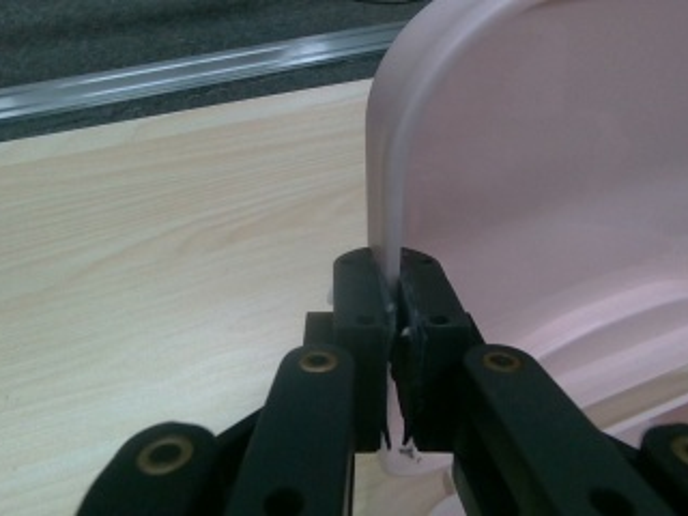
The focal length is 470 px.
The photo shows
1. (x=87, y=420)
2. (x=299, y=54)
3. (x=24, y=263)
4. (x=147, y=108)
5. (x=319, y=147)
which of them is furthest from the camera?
(x=299, y=54)

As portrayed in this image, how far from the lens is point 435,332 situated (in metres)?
0.08

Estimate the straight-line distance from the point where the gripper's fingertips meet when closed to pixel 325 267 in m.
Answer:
0.21

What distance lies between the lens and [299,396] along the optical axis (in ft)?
0.21

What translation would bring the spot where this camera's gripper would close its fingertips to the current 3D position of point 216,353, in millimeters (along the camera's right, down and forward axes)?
(-90, 54, 184)

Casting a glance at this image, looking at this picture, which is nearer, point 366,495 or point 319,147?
point 366,495

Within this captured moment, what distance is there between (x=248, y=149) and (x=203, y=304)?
4.81 inches

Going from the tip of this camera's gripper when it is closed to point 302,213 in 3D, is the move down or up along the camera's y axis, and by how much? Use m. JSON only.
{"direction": "up", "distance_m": 0.039}

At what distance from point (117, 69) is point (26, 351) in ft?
3.35

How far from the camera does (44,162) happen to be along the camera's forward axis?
1.063ft

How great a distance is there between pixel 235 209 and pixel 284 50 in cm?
97.4

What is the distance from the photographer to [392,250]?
0.329 ft

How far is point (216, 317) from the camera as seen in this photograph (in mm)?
305

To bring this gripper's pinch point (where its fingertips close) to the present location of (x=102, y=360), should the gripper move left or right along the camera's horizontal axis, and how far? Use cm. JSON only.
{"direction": "left", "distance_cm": 15.8}

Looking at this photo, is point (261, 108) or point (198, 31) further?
point (198, 31)

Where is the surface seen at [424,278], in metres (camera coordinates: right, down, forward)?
(0.016, 0.004, 0.095)

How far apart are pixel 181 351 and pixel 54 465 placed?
0.303 feet

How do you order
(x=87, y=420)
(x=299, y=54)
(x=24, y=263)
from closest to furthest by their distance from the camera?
(x=87, y=420) < (x=24, y=263) < (x=299, y=54)

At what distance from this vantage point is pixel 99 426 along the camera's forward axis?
274 millimetres

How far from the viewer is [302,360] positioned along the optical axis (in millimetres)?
73

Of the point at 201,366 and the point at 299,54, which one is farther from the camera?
the point at 299,54

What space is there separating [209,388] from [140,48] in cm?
109.9

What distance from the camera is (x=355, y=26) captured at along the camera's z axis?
4.034ft

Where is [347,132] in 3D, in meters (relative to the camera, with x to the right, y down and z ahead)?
(0.002, -0.099, 0.367)

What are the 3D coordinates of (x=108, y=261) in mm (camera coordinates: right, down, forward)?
(-157, 2, 307)

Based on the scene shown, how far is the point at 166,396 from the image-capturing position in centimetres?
28.5

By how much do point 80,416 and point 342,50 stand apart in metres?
1.13
